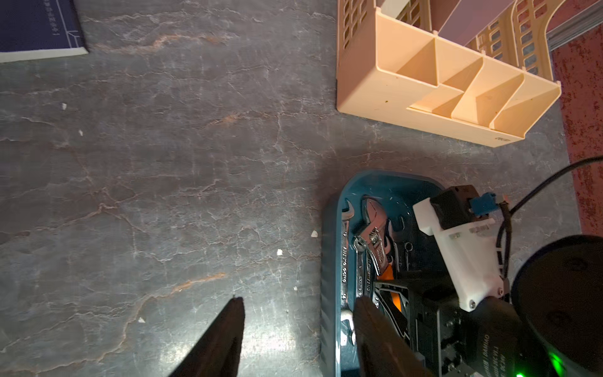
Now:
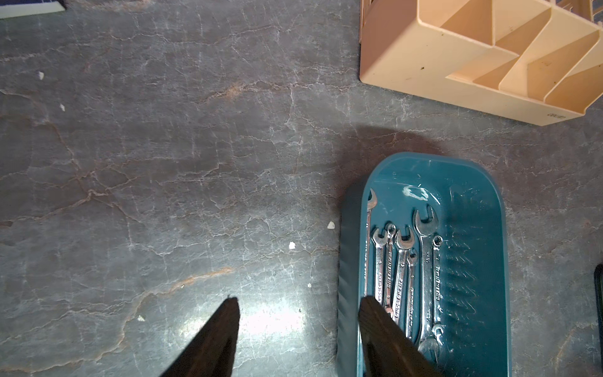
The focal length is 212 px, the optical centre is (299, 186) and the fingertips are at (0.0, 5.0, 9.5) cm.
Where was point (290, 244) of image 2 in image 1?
[278, 251]
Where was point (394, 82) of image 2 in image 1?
[365, 111]
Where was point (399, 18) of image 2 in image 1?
[363, 64]
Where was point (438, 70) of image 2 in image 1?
[399, 103]
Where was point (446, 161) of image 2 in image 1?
[410, 177]
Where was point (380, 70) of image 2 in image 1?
[353, 103]
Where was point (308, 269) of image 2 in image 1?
[294, 274]
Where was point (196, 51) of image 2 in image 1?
[197, 86]
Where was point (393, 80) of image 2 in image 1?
[365, 110]
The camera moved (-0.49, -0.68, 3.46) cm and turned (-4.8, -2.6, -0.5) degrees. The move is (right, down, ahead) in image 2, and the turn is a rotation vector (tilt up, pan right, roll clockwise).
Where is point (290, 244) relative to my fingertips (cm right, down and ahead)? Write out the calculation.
In image 1: (278, 251)
Lens distortion: small, but non-square pixels can throw off triangulation
Depth by eye ~ 22.4 cm
Right of the camera ~ -0.9 cm
Down from the camera ~ 5.7 cm
From the fingertips = (right, down, depth) - fingertips = (-0.9, 5.7, 22.4) - (0.0, 5.0, 9.5) = (-0.9, 0.7, 12.9) cm
Between the fingers? no
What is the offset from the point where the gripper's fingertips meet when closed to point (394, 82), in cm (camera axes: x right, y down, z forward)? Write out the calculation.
In image 1: (365, 111)
Lens distortion: small
Without the rotation = (365, 111) rotated by (4.8, 2.6, 0.5) degrees = (379, 90)
Shift in x = 379 - 394 = -15 px
Pixels from centre = 379 - 299 = 80 px
Depth = (focal length * move right - pixels from centre * move ahead) / shift = (212 * (-0.49) - 80 * 3.46) / (-15) = (-103.88 - 276.8) / (-15) = -380.68 / (-15) = 25.4 cm
Right of the camera ~ 11.4 cm
Down from the camera ~ -11.8 cm
From the fingertips = (right, down, depth) - fingertips = (11.4, -11.8, 25.4) - (0.0, 5.0, 9.5) = (11.4, -16.8, 15.9) cm
Between the fingers? no
